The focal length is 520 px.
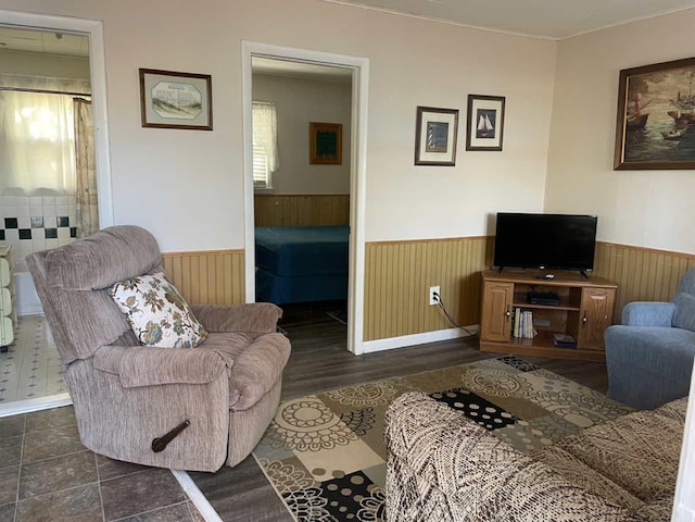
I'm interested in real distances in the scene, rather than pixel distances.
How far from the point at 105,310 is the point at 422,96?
2.75m

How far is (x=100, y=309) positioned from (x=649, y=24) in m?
4.02

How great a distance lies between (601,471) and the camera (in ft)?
5.43

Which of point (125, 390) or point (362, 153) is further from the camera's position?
point (362, 153)

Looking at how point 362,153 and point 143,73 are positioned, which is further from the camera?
point 362,153

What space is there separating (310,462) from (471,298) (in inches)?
95.8

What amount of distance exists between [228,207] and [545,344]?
2647 mm

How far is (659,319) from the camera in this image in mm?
3250

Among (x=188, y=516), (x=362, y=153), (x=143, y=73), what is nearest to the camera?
(x=188, y=516)

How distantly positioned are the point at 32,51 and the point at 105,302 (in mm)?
4011

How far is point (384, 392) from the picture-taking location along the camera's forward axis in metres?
3.30

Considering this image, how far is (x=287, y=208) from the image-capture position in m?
6.94

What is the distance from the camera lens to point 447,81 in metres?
4.03

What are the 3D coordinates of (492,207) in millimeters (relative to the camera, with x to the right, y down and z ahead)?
(1241, -460, 4418)

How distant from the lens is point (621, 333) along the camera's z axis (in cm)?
313

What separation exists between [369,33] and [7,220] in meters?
4.02

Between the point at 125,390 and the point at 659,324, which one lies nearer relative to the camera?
the point at 125,390

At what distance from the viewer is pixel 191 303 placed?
3330mm

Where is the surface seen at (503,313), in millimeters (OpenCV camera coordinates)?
(1226, 414, 4059)

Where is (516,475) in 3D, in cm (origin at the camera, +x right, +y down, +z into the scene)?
(38, 48, 115)

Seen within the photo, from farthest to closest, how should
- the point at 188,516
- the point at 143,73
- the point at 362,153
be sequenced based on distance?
the point at 362,153, the point at 143,73, the point at 188,516

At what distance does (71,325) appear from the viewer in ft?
7.34

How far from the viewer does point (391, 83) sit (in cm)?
382
